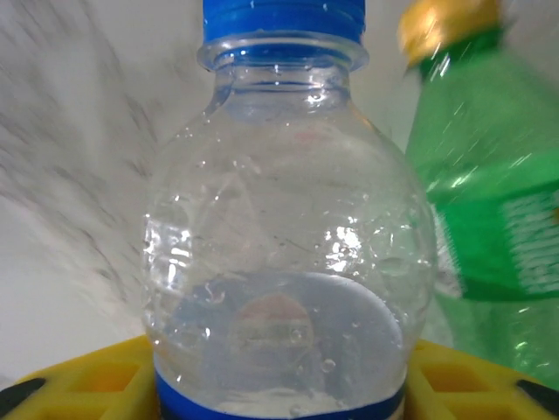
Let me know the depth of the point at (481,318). The depth is 103 mm.
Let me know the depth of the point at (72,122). The depth is 123 mm.
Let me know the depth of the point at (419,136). The depth is 112 mm.
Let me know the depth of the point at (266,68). The depth is 73 mm.
